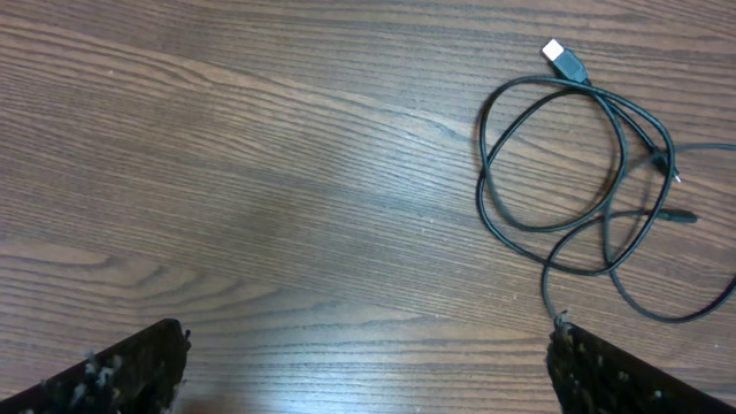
Estimate the camera's range to the spot at 690,342.

333 mm.

How far does the spot at 455,120 lie from the point of view of this shot?

304 mm.

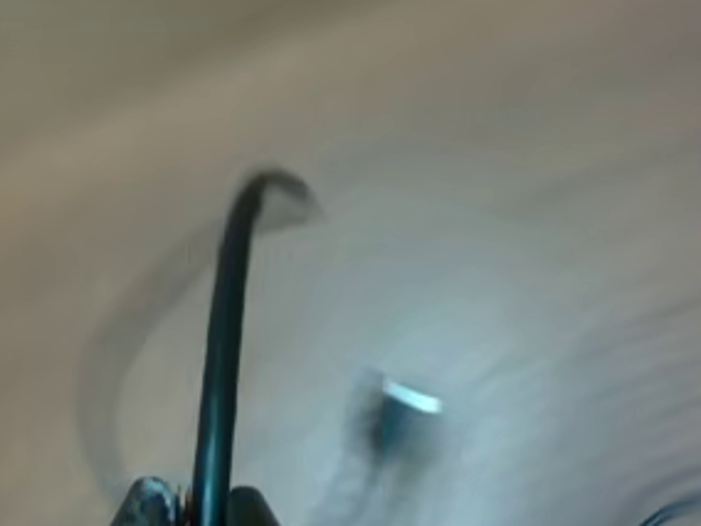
Estimate the camera's range to the spot at 16,285.

510 mm.

How far does the spot at 186,169 lie from the point of view of this shot?

518 mm.

